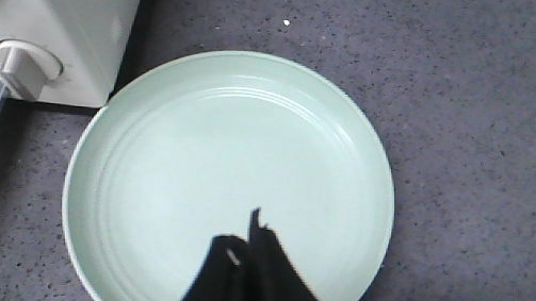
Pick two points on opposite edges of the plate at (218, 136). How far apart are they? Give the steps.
Actual size ≈ 19.5 cm
Opposite edges: (63, 209), (390, 172)
Size in the image = sqrt((390 - 63)^2 + (209 - 172)^2) = 329 px
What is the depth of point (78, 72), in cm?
30.3
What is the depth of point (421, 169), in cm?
34.3
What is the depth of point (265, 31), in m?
0.401
